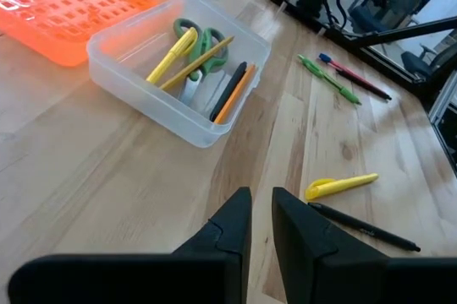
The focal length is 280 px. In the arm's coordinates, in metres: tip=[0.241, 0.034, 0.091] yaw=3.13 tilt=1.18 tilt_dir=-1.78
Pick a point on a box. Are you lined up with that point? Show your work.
Box: pixel (136, 93)
Where the gripper would land if lowered straight down: (189, 285)
Offset right in the picture ≈ -0.074 m
Offset up in the picture ≈ 0.129 m
Picture right, in the arm's axes = (cos(yaw), sin(yaw)) = (cos(3.13), sin(3.13)) = (-1.000, 0.012)
Picture up, in the arm's axes = (-sin(yaw), cos(yaw)) = (-0.012, -1.000)
Move = offset right × picture right + offset up × picture up = -0.074 × (-1.000, 0.012) + 0.129 × (-0.012, -1.000) = (0.072, -0.130) m
New position = tip + move = (0.241, 0.034) + (0.072, -0.130) = (0.313, -0.096) m
Length of the move = √(0.072² + (-0.130)²) = 0.149 m
Lined up (within 0.02 m)? 0.149 ≥ 0.02, so no
